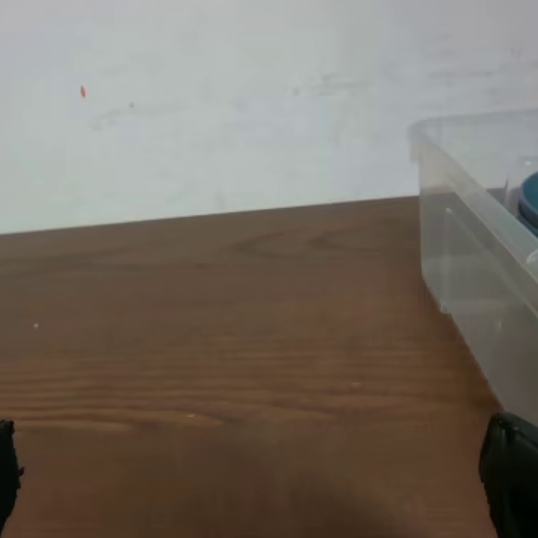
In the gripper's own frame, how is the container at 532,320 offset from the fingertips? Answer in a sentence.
Shift 0.144m right, 0.053m down and 0.130m forward.
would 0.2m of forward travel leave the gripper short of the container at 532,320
no
